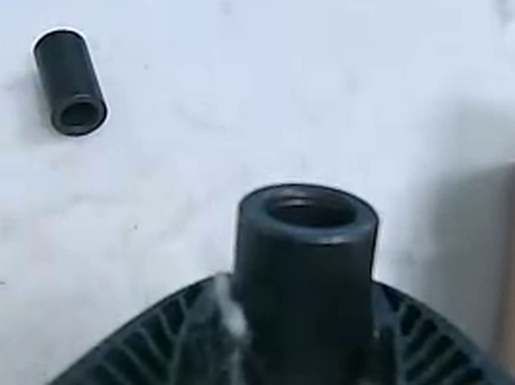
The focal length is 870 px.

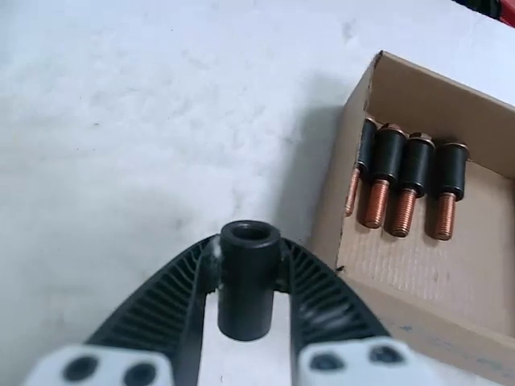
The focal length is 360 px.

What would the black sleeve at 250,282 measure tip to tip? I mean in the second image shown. 4.3 centimeters
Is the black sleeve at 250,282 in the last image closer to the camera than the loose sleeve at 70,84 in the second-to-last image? yes
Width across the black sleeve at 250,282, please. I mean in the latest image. 1.9 centimeters
